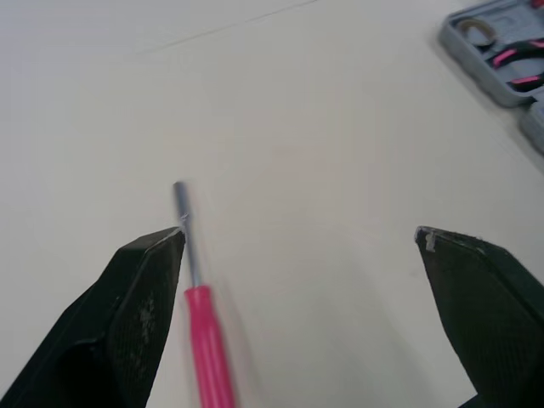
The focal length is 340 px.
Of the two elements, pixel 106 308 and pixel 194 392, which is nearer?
pixel 106 308

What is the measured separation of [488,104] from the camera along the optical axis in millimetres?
312

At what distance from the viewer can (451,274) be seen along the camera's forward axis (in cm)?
8.4

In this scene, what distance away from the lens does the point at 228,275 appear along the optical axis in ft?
0.79

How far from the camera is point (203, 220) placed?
25.7cm

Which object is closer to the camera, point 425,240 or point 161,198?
point 425,240

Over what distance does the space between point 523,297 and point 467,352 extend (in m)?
0.02

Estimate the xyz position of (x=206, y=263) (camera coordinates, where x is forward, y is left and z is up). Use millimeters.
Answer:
(243, 48, -42)

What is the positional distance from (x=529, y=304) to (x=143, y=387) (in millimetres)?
77

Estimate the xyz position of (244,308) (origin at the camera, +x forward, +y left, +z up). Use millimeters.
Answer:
(231, 20, -71)

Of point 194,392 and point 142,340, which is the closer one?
point 142,340

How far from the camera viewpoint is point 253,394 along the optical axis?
0.689ft

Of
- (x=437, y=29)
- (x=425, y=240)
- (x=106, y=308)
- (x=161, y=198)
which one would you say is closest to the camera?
(x=106, y=308)

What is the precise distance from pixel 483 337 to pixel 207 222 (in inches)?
8.20

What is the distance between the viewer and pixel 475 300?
0.07 metres

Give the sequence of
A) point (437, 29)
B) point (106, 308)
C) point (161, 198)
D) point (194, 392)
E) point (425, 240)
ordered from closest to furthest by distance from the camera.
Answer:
point (106, 308)
point (425, 240)
point (194, 392)
point (161, 198)
point (437, 29)

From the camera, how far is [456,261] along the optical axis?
0.266 feet

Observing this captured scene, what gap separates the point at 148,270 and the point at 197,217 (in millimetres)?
188

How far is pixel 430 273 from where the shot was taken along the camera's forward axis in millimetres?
95

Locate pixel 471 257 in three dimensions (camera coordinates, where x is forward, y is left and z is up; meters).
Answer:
(0.075, -0.045, -0.012)

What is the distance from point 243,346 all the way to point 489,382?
0.571 feet

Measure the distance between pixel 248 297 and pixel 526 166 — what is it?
0.855ft

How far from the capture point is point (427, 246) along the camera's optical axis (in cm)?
9.6
